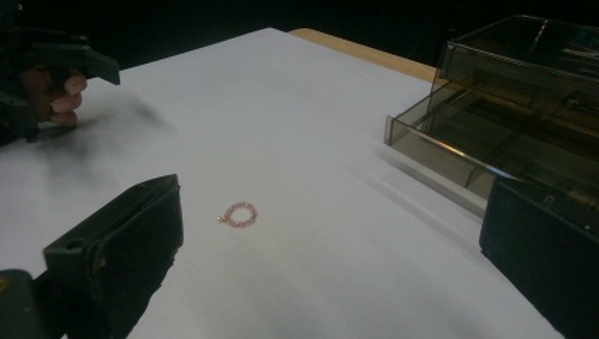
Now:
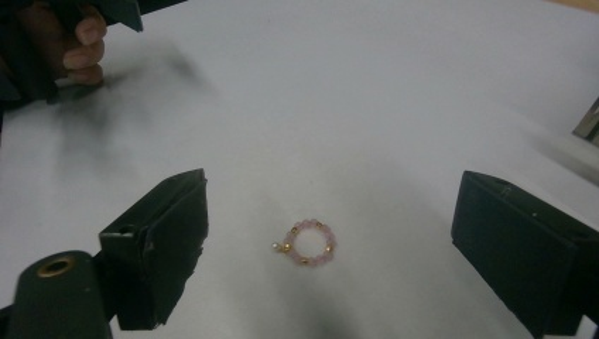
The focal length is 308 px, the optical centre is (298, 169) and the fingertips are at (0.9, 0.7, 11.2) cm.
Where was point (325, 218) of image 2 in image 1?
[251, 201]
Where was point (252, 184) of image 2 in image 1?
[201, 184]
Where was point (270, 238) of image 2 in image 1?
[215, 213]
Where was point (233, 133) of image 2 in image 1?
[186, 154]
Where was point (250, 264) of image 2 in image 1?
[202, 231]
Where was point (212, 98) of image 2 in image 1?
[170, 132]
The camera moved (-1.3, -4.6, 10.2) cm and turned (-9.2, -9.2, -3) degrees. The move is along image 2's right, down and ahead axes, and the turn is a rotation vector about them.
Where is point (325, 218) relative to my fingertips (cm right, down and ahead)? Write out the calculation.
In image 1: (251, 201)
Lens distortion: small
With the camera's turn undone = (251, 201) rotated by (9.2, 9.2, 3) degrees = (301, 150)
Shift in y = 150 - 218 = -68 px
Pixels from centre = 150 - 169 = -19 px
Depth = (focal length * move down - pixels from centre * move ahead) / shift = (308 * (-4.6) - (-19) * 10.2) / (-68) = (-1416.8 - (-193.8)) / (-68) = -1223 / (-68) = 18.0 cm
Right of the camera = (x - centre x) * depth / focal length = (325 - 298) * 18.0 / 308 = 1.6 cm
Down from the camera = (y - centre y) * depth / focal length = (218 - 169) * 18.0 / 308 = 2.9 cm
From the fingertips = (right, down, depth) - fingertips = (1.6, 2.9, 18.0) - (0.9, 0.7, 11.2) = (0.7, 2.2, 6.8) cm
Would the fingertips close on that exact spot? no
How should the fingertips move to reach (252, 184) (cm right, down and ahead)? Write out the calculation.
In image 1: (201, 184)
Lens distortion: small
With the camera's turn undone = (201, 184) rotated by (9.2, 9.2, 3) degrees = (253, 131)
Shift in y = 131 - 184 = -53 px
Pixels from centre = 131 - 169 = -38 px
Depth = (focal length * move down - pixels from centre * move ahead) / shift = (308 * (-4.6) - (-38) * 10.2) / (-53) = (-1416.8 - (-387.6)) / (-53) = -1029.2 / (-53) = 19.4 cm
Right of the camera = (x - centre x) * depth / focal length = (252 - 298) * 19.4 / 308 = -2.9 cm
Down from the camera = (y - centre y) * depth / focal length = (184 - 169) * 19.4 / 308 = 0.9 cm
From the fingertips = (right, down, depth) - fingertips = (-2.9, 0.9, 19.4) - (0.9, 0.7, 11.2) = (-3.8, 0.2, 8.2) cm
Would the fingertips close on that exact spot? no
